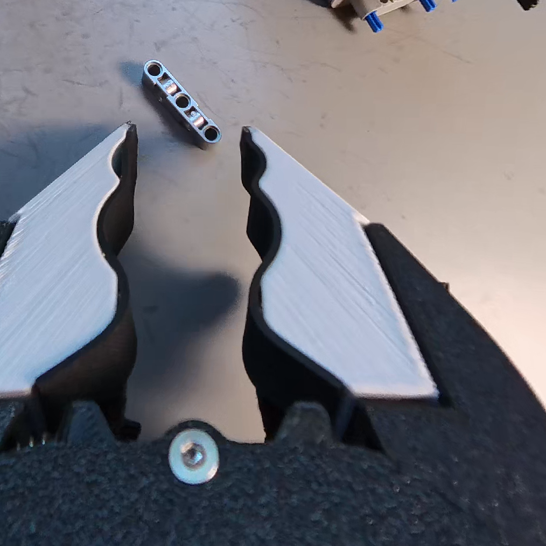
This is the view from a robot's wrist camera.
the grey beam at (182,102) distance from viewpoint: 150 mm.
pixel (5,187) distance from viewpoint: 129 mm.
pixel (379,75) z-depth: 187 mm.
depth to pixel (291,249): 91 mm.
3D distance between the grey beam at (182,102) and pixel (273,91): 40 mm.
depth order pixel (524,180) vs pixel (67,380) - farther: Pixel (524,180).
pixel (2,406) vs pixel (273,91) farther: Pixel (273,91).
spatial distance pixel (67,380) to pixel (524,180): 207 mm.
